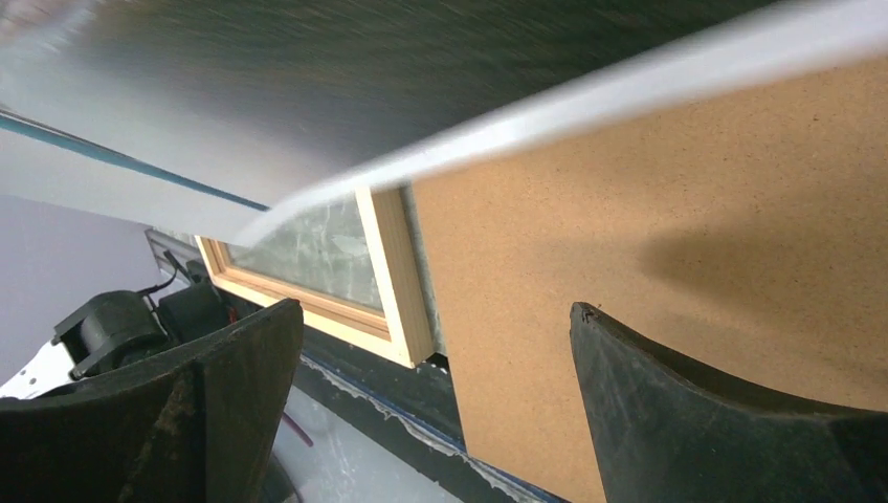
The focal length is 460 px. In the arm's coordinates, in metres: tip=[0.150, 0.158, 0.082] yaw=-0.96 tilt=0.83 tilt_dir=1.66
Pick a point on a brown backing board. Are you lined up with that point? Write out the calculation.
Brown backing board: at (694, 217)
Going straight down, the gripper lands at: (540, 243)
Error right in the image ≈ 0.054 m
Error up in the image ≈ 0.028 m
Image right, in the arm's axes = (cos(yaw), sin(yaw)) = (cos(-0.96), sin(-0.96)) = (0.574, -0.819)
Image up, in the arm's axes = (-sin(yaw), cos(yaw)) = (0.819, 0.574)
Move = error right × image right + error up × image up = 0.054 × (0.574, -0.819) + 0.028 × (0.819, 0.574) = (0.054, -0.028) m
New position = tip + move = (0.150, 0.158) + (0.054, -0.028) = (0.204, 0.130) m
Distance to move = √(0.054² + (-0.028)²) = 0.061 m
Lined up (within 0.02 m)? 0.061 ≥ 0.02, so no
